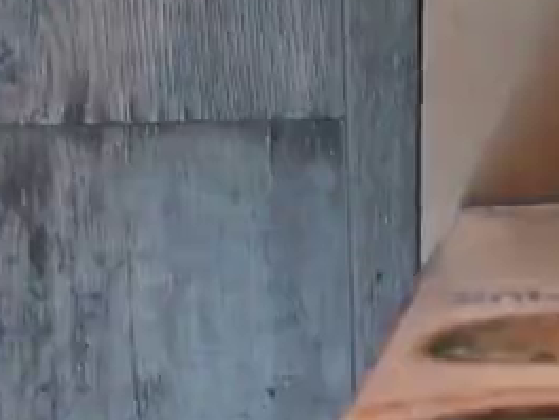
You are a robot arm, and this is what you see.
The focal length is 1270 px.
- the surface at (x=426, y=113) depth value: 29.6cm.
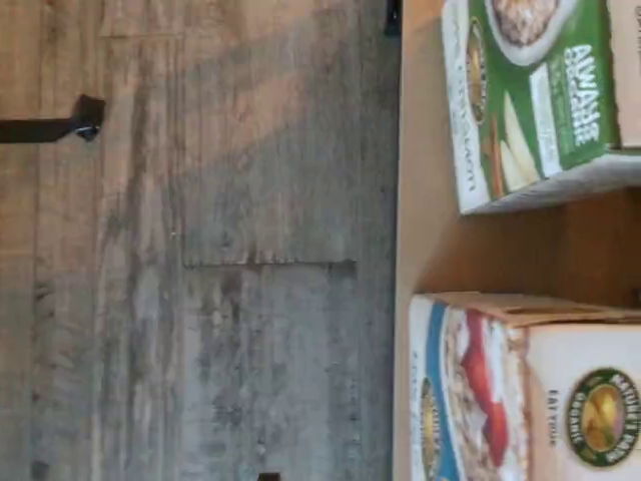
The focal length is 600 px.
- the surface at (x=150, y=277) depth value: 46.3cm.
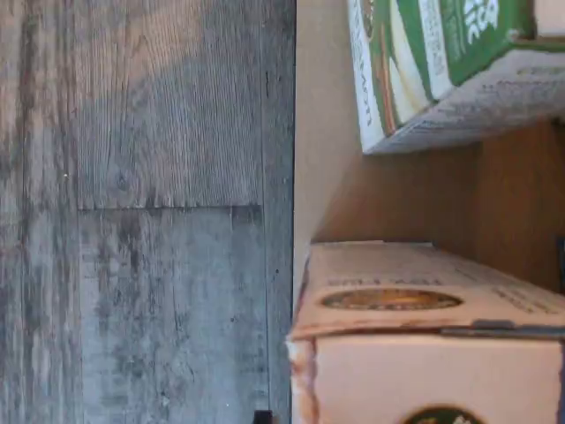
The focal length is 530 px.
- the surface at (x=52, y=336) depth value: 38.5cm.
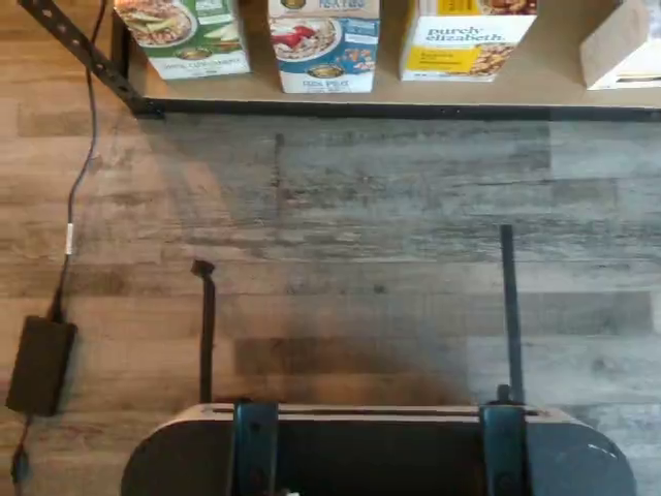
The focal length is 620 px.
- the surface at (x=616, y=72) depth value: 83.6cm.
